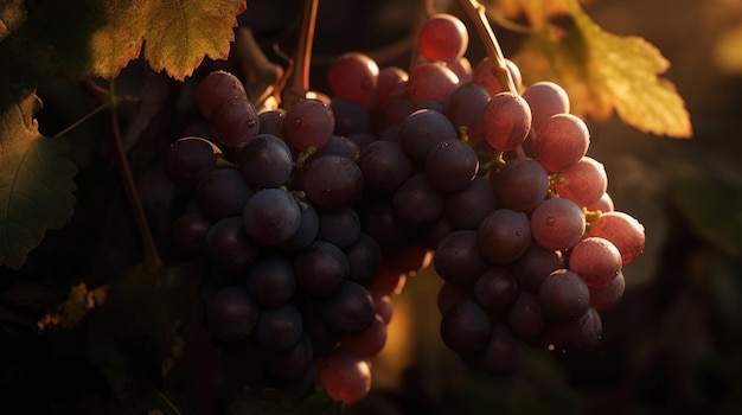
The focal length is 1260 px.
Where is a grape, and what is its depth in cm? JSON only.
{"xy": [230, 246], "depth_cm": 41.1}
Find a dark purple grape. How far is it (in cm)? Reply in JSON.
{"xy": [333, 182], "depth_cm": 41.7}
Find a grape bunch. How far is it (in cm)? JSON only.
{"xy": [398, 214], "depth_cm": 43.4}
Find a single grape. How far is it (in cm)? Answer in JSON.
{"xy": [506, 121], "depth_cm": 42.1}
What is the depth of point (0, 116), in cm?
41.3
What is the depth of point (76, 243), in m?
0.50
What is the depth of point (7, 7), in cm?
41.0
